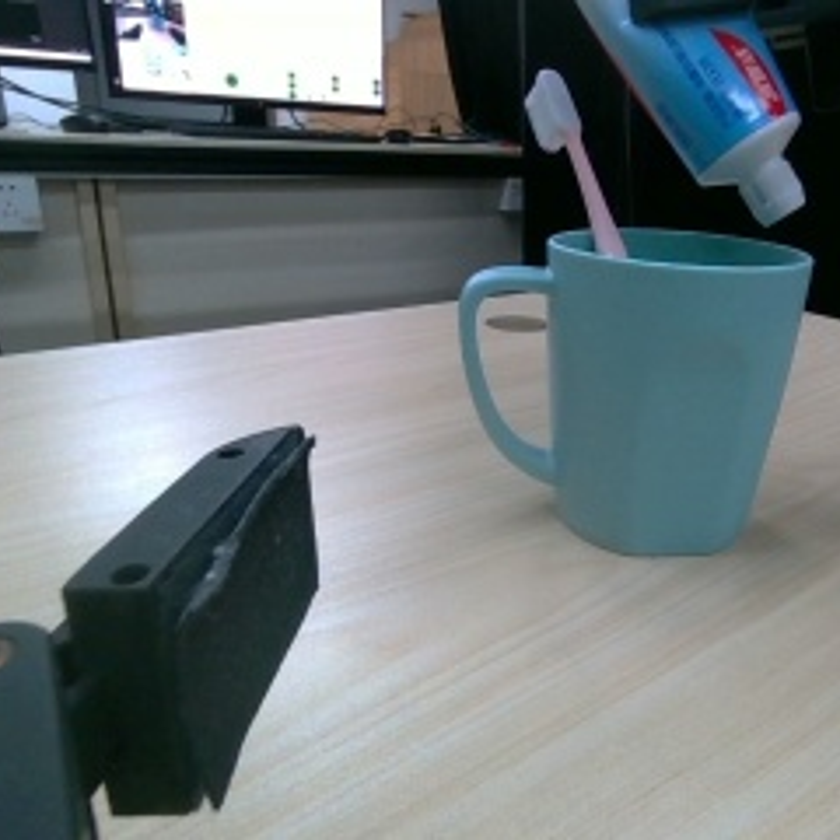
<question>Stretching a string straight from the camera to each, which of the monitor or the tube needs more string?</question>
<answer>the monitor</answer>
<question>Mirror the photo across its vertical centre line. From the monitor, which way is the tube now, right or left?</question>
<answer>left</answer>
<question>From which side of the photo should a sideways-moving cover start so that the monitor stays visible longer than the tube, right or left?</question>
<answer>right</answer>
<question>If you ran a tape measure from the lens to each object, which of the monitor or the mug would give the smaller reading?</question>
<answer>the mug</answer>
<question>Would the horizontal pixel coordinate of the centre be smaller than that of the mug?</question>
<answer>yes</answer>
